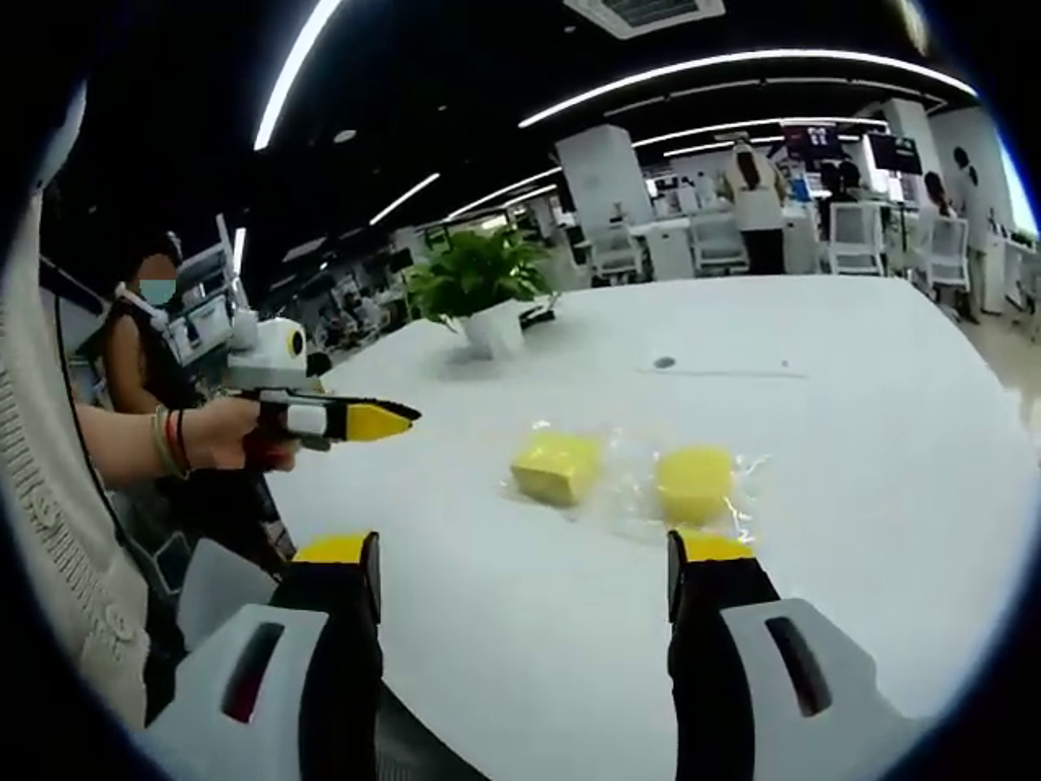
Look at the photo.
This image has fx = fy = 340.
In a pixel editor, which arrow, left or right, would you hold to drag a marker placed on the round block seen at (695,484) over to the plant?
left
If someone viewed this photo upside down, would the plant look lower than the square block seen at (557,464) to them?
yes
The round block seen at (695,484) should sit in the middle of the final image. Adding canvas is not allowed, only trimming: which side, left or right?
left
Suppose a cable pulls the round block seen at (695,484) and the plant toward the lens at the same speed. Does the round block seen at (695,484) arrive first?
yes
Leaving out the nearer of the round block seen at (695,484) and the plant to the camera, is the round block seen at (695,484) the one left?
no
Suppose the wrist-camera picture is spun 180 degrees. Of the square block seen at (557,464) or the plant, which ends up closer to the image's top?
the square block
